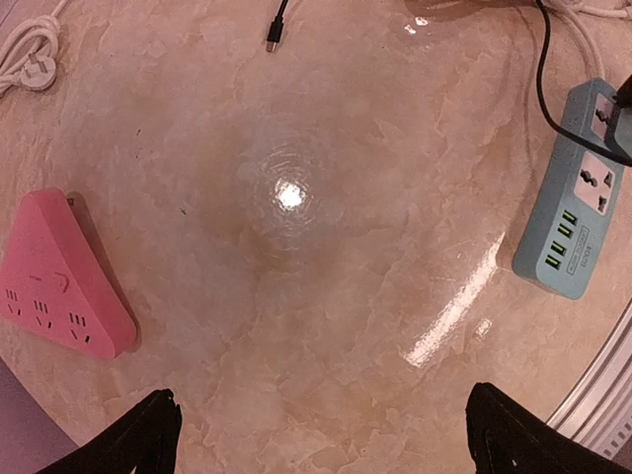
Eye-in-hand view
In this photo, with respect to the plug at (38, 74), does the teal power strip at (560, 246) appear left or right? right
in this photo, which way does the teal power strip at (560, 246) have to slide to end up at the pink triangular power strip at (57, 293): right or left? left
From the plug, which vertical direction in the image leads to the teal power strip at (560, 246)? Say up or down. down
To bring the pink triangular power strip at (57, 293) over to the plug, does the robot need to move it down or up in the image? up
